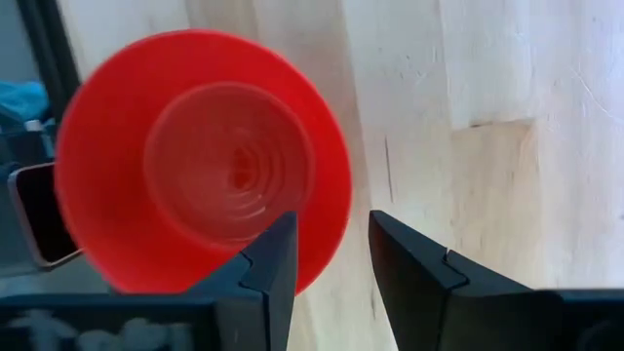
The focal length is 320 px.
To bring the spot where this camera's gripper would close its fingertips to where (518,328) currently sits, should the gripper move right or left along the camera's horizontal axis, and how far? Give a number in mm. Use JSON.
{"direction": "right", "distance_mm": 18}

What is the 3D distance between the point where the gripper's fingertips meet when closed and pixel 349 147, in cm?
6.6

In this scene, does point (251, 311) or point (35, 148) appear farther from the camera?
point (35, 148)

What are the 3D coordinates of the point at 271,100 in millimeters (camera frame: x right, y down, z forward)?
(-19, -35, 153)

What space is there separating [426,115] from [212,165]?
11.3 cm

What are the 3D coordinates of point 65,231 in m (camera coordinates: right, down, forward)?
(-0.108, 0.026, 0.139)

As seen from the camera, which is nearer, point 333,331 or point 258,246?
point 258,246

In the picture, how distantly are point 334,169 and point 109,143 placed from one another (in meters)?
0.101

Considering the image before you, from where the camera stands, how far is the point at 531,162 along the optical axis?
6.43 inches

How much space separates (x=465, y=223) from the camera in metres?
0.171

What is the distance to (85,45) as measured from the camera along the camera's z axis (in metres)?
0.161

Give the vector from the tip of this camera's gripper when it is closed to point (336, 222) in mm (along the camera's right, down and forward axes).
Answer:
(0, 2, 24)

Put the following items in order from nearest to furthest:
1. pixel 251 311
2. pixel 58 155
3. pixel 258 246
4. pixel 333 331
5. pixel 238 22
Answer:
1. pixel 251 311
2. pixel 258 246
3. pixel 58 155
4. pixel 238 22
5. pixel 333 331

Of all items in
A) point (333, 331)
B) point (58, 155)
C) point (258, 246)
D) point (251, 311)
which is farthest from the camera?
point (333, 331)

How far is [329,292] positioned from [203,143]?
0.107 meters

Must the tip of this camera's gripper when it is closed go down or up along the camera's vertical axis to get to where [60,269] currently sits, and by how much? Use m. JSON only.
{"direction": "down", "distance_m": 0.023}

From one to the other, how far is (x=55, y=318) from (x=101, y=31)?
17.3cm

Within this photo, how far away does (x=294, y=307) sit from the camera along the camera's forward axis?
184 mm

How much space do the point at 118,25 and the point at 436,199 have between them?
186 millimetres

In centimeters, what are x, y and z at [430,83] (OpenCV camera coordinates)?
(6.0, -4.5, 15.8)

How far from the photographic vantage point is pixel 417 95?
15.9cm

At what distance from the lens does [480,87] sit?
0.158 metres

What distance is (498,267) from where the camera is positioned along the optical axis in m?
0.174

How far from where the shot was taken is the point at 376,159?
166 millimetres

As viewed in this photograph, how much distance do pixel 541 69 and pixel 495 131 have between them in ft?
0.117

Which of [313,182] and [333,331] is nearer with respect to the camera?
[313,182]

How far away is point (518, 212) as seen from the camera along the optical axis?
168mm
